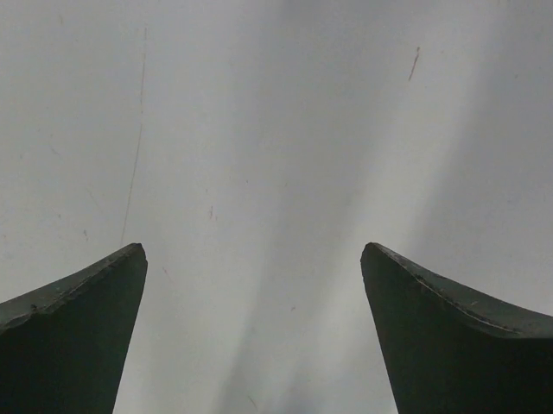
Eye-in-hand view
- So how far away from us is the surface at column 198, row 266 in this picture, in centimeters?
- 30.4 cm
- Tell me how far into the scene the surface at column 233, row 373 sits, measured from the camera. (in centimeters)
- 31.9 cm
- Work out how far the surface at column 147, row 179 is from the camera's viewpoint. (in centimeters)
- 29.2 cm
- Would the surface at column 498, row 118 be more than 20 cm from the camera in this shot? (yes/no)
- yes
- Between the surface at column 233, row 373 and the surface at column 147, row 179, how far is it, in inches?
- 7.2 in
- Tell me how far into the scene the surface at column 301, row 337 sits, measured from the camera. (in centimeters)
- 31.8 cm
